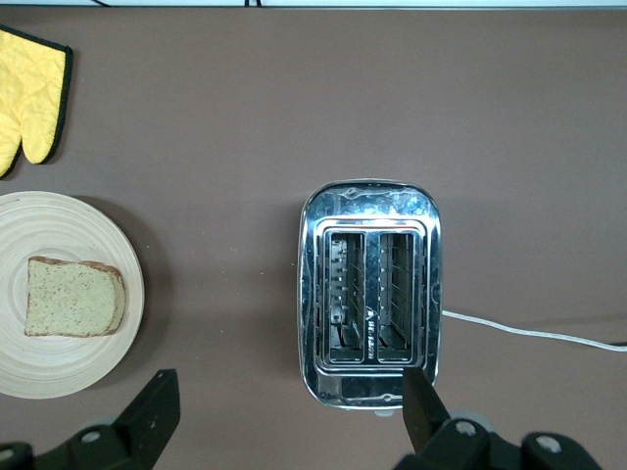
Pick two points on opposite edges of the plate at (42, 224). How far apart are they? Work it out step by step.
Actual span ≈ 28.7 cm
Edge pixels: (72, 198), (72, 393)
Span in the image = 393 − 198 = 195 px
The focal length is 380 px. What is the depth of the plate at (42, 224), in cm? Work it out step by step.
Distance from the camera = focal length × actual span ÷ span in the image = 380 × 28.7 ÷ 195 = 55.9 cm
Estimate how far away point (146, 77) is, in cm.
58.0
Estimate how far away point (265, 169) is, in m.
0.583
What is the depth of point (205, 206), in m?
0.585
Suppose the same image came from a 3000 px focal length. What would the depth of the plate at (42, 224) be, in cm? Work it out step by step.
Distance from the camera = focal length × actual span ÷ span in the image = 3000 × 28.7 ÷ 195 = 441.5 cm
